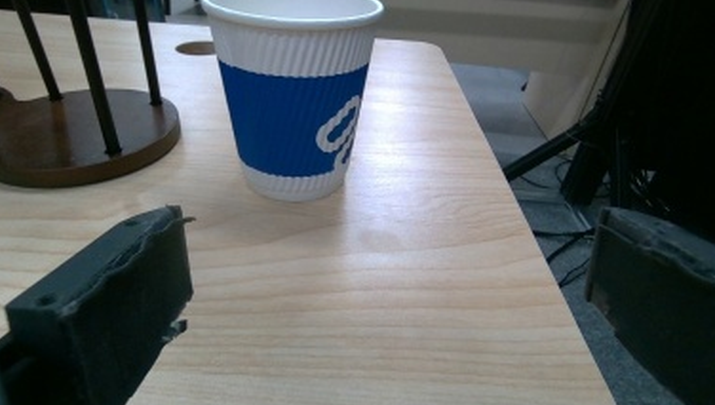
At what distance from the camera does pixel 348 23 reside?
0.522 ft

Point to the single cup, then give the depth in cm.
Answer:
[293,88], 17.0 cm

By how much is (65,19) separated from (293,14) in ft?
1.302

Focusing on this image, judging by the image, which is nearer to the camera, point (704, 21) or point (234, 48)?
point (234, 48)

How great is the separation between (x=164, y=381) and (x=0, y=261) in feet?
0.318

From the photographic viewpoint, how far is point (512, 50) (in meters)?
1.521

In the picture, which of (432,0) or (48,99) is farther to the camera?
(432,0)

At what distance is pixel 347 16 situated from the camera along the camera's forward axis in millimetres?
211

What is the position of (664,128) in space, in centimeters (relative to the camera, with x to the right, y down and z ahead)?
(89.6, -21.7, 120.5)

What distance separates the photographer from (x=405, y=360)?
145 millimetres

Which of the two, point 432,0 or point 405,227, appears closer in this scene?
point 405,227

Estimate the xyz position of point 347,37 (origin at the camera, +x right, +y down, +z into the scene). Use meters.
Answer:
(-0.004, -0.066, 0.164)

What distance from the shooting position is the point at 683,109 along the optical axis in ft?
3.685

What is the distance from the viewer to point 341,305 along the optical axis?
0.535ft

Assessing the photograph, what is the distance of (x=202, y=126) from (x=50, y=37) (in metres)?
0.271

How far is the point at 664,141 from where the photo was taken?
1.199m

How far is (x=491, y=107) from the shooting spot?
211.1 cm

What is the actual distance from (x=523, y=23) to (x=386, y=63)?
4.236 feet
